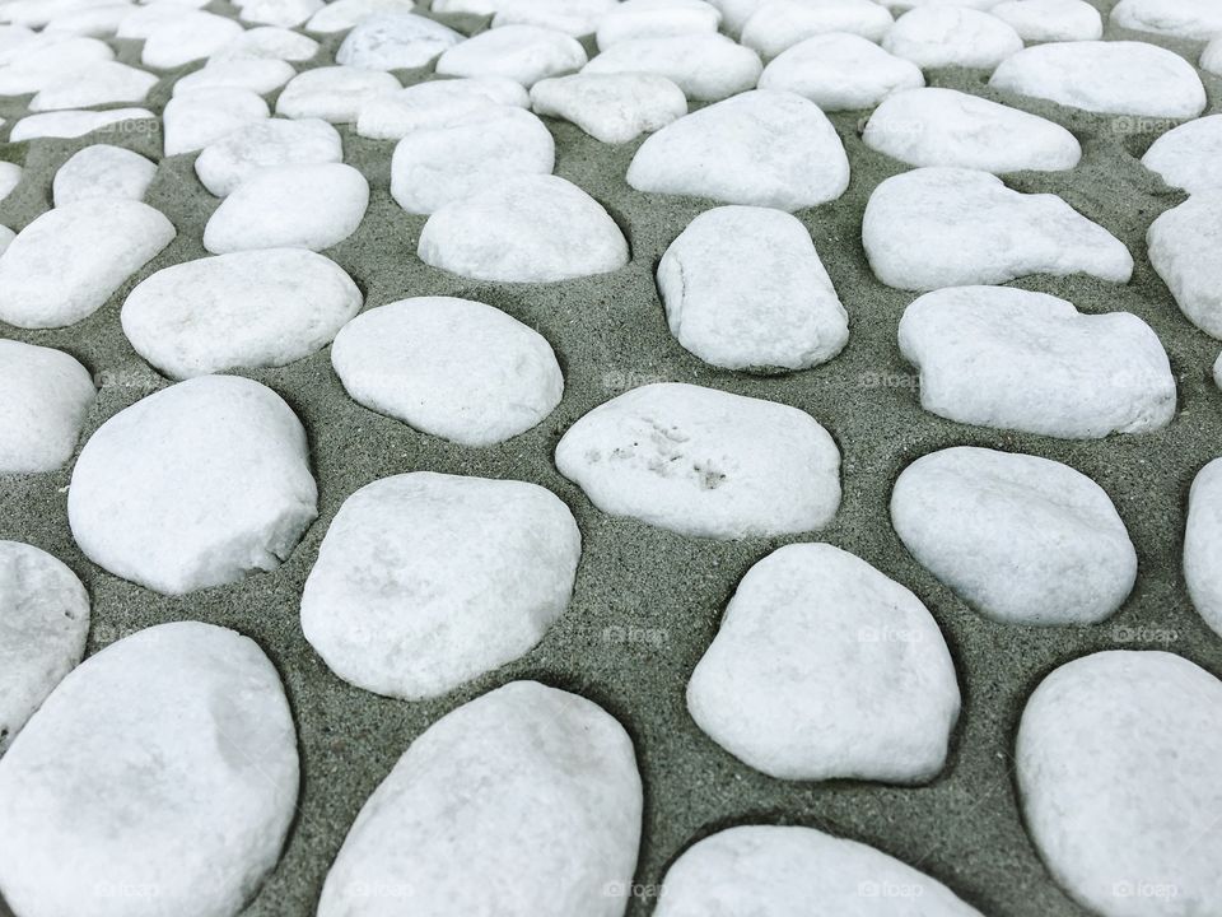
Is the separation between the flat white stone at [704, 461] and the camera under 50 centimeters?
yes
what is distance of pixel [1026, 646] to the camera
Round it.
About 36 centimeters.
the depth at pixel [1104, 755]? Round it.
Roughly 33 centimeters from the viewpoint.
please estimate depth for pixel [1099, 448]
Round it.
I'd estimate 41 centimeters.
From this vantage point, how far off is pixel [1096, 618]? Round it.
It's roughly 37 centimeters from the lens.
